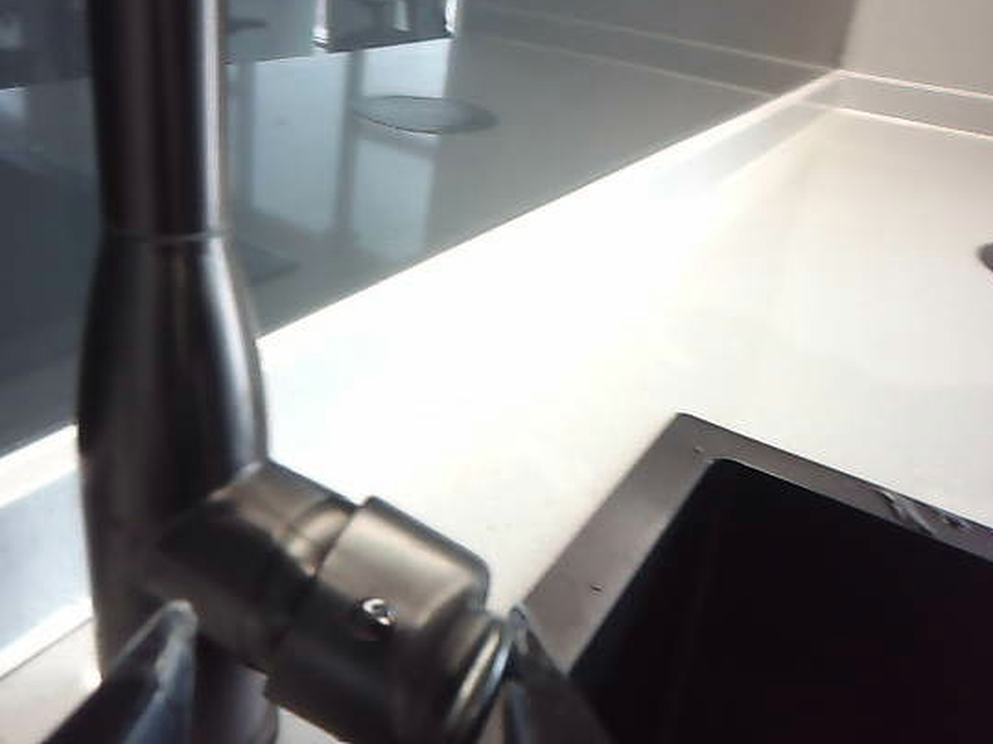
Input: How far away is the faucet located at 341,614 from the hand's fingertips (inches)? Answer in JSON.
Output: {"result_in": 2.2}
